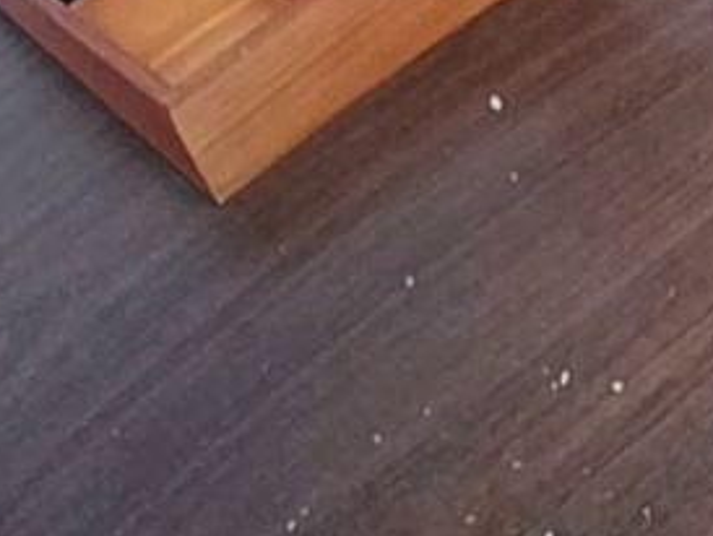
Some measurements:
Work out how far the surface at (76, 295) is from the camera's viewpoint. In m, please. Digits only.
0.302
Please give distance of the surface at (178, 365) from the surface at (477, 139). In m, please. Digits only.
0.125
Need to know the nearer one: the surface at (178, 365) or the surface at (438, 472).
surface at (438, 472)
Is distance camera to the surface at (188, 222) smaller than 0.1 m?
no
